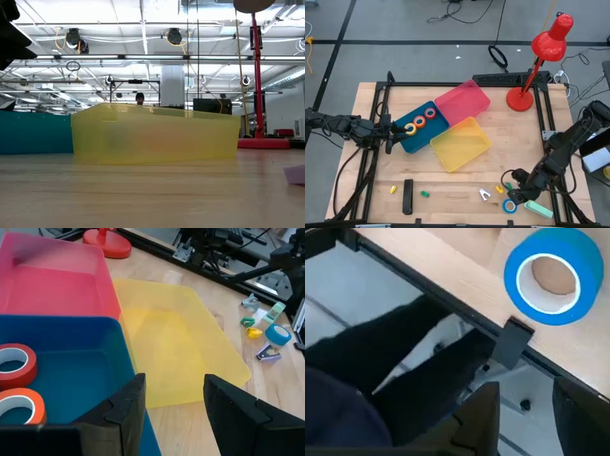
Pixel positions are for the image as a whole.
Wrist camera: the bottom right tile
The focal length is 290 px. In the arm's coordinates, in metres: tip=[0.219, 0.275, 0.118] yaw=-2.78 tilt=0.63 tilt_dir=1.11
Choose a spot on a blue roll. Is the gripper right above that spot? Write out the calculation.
Blue roll: pixel (553, 273)
Spot straight below the gripper: (593, 269)
Error right in the image ≈ -0.029 m
Error up in the image ≈ -0.020 m
Image right, in the arm's axes = (cos(yaw), sin(yaw)) = (cos(-2.78), sin(-2.78)) = (-0.935, -0.354)
Image up, in the arm's axes = (-sin(yaw), cos(yaw)) = (0.354, -0.935)
Move = error right × image right + error up × image up = -0.029 × (-0.935, -0.354) + (-0.020) × (0.354, -0.935) = (0.020, 0.029) m
New position = tip + move = (0.219, 0.275) + (0.020, 0.029) = (0.239, 0.304) m
Length of the move = √(0.020² + 0.029²) = 0.035 m
Lined up (within 0.02 m)? 0.035 ≥ 0.02, so no
